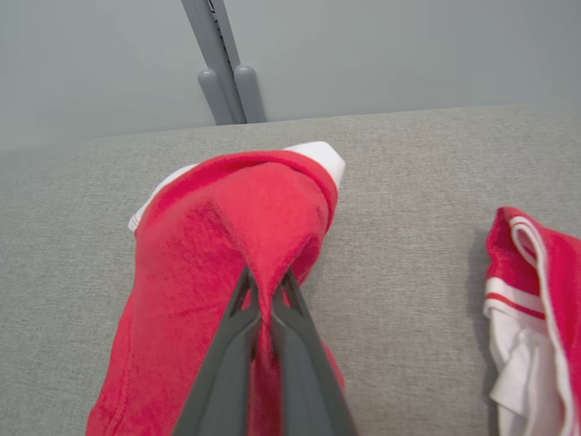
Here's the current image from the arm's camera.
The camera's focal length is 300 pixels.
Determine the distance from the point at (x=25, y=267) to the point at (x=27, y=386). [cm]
It comes to 11.0cm.
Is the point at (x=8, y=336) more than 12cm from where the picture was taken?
Yes
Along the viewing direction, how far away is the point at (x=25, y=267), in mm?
239mm from the camera.
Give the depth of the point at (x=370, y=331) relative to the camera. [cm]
16.8cm, roughly.
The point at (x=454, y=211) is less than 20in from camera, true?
Yes
